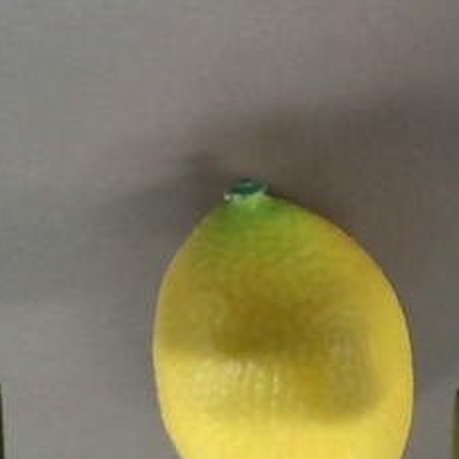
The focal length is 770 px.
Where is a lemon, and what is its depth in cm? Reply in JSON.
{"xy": [281, 347], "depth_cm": 17.0}
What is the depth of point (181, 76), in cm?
20.1
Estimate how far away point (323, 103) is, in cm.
20.2
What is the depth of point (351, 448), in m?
0.175
